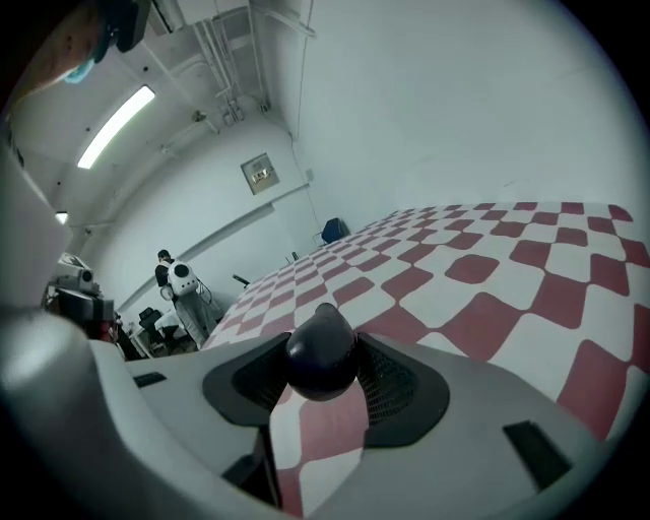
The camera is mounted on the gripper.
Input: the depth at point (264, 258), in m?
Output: 2.575 m
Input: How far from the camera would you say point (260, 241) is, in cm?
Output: 249.6 cm
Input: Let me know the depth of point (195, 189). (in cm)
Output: 199.2 cm
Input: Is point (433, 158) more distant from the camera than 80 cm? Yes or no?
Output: no
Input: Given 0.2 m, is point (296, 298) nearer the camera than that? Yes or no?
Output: no
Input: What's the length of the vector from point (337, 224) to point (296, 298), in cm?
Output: 170.7 cm
